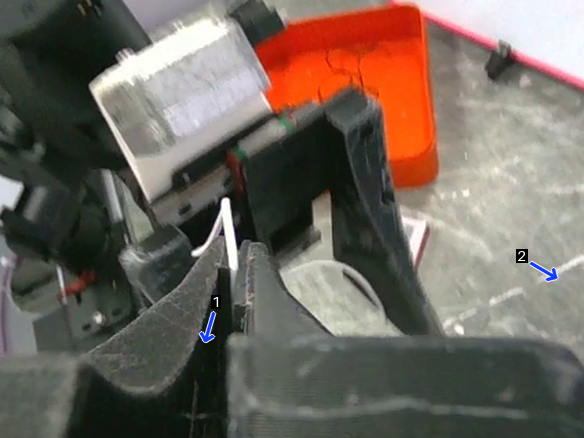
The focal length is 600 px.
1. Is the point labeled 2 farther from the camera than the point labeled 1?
Yes.
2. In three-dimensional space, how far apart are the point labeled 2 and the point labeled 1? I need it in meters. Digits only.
0.491
